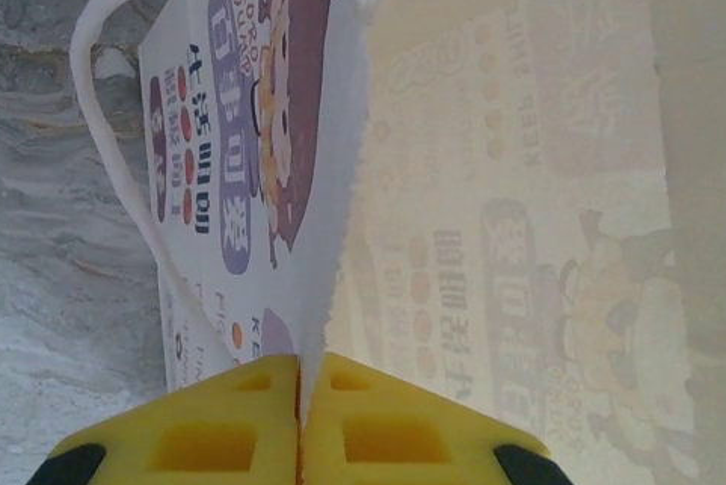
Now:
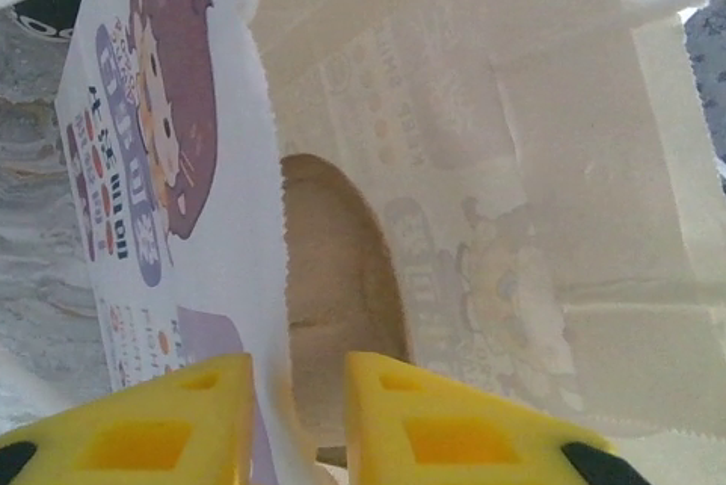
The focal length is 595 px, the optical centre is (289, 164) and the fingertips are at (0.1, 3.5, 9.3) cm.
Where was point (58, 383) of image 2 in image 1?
[77, 341]
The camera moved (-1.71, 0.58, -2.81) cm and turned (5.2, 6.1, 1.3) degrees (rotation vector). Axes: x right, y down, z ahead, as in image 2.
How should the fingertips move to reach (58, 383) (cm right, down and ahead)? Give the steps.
Same point in image 1: (77, 341)
Lens distortion: small
Without the rotation = (77, 341) rotated by (-5.2, -6.1, -1.3) degrees = (-1, 417)
Disparity in x = -1 − 58 = -59 px
Pixels from centre = -1 − 289 = -290 px
Depth = (focal length × move right − pixels from centre × move ahead) ÷ disparity = (595 × (-1.71) − (-290) × (-2.81)) ÷ (-59) = (-1017.45 − 814.9) ÷ (-59) = -1832.35 ÷ (-59) = 31.1 cm
Right of the camera ≈ -12.3 cm
Down from the camera ≈ 11.6 cm
From the fingertips = (right, down, depth) − fingertips = (-12.3, 11.6, 31.1) − (0.1, 3.5, 9.3) = (-12.4, 8.1, 21.8) cm
Would closing now pinch that exact spot? no
